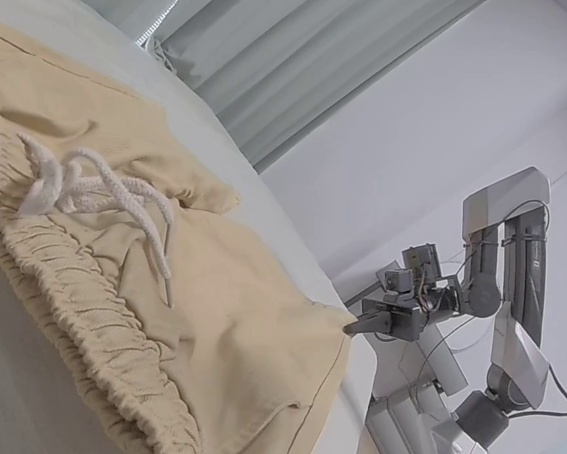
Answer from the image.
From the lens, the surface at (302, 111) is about 2.26 m away.
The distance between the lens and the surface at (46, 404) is 0.10 m.
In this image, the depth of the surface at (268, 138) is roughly 2.28 m.
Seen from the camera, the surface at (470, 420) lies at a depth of 0.48 m.
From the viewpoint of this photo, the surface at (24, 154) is 0.11 m away.
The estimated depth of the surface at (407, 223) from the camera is 2.60 m.
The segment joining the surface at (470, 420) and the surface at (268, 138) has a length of 2.04 m.
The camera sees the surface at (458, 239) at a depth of 2.59 m.
